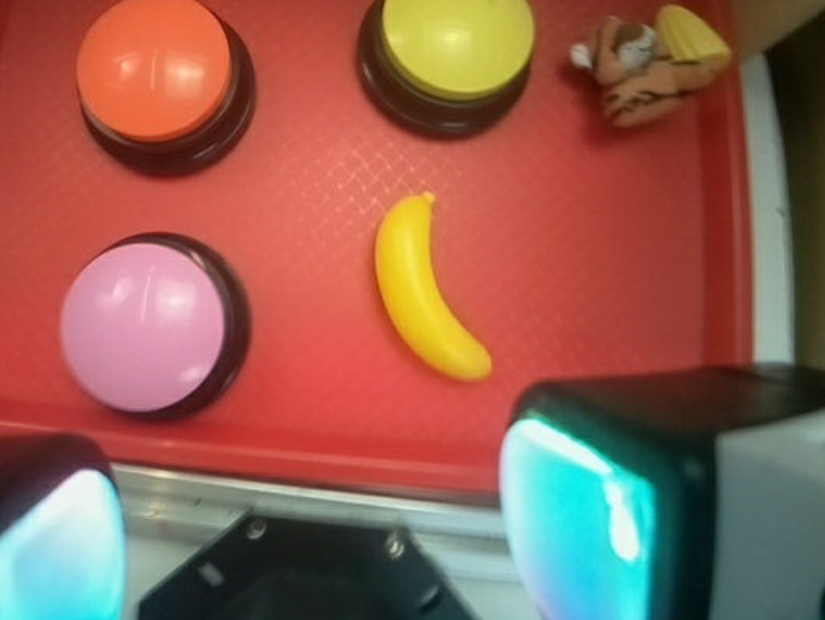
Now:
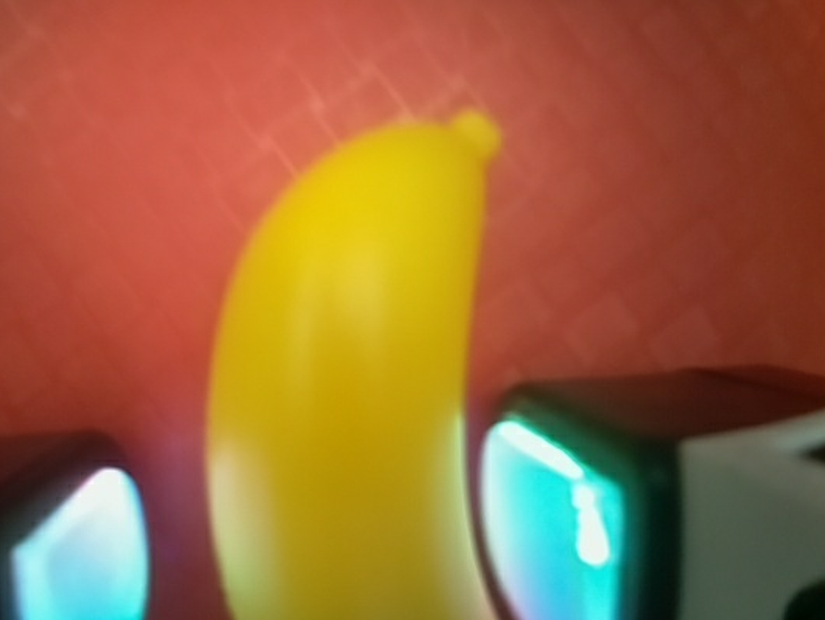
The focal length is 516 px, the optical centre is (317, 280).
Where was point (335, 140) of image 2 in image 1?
[392, 199]
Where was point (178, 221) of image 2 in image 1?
[352, 223]
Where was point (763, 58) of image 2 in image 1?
[512, 165]
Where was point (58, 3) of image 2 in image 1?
[310, 164]
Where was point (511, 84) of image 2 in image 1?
[437, 181]
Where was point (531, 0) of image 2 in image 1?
[442, 157]
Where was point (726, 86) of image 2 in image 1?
[499, 176]
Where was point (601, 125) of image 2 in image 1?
[462, 190]
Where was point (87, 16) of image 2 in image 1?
[320, 167]
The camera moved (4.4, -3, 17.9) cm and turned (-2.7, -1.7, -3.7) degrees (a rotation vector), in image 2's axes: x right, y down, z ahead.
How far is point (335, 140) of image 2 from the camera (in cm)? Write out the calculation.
Match in image 1: (392, 199)
Lens distortion: small
Without the rotation = (392, 199) rotated by (2.7, 1.7, 3.7) degrees = (414, 179)
Shift in x = 414 - 335 = 79 px
Pixels from centre = 414 - 317 = 97 px
Depth = (focal length · move right - pixels from centre · move ahead) / shift = (516 · 4.4 - 97 · 17.9) / 79 = (2270.4 - 1736.3) / 79 = 534.1 / 79 = 6.8 cm
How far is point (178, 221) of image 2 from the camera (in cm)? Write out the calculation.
Match in image 1: (352, 223)
Lens distortion: small
Without the rotation = (352, 223) rotated by (2.7, 1.7, 3.7) degrees = (372, 201)
Shift in x = 372 - 178 = 194 px
Pixels from centre = 372 - 317 = 55 px
Depth = (focal length · move right - pixels from centre · move ahead) / shift = (516 · 4.4 - 55 · 17.9) / 194 = (2270.4 - 984.5) / 194 = 1285.9 / 194 = 6.6 cm
